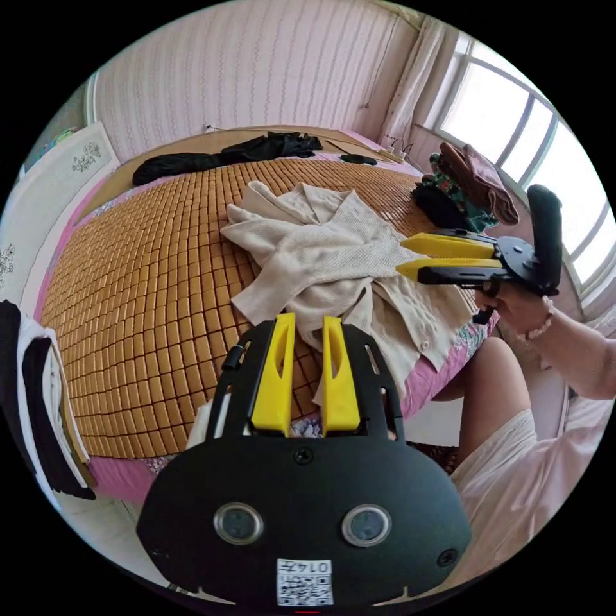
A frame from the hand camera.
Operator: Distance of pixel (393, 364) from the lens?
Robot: 13.4 inches
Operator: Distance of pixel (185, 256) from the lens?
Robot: 15.3 inches
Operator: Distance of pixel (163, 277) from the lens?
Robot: 14.0 inches
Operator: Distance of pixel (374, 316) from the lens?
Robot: 14.7 inches
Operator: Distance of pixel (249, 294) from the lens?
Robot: 13.9 inches
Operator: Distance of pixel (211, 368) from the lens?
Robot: 11.6 inches
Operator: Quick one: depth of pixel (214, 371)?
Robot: 11.6 inches
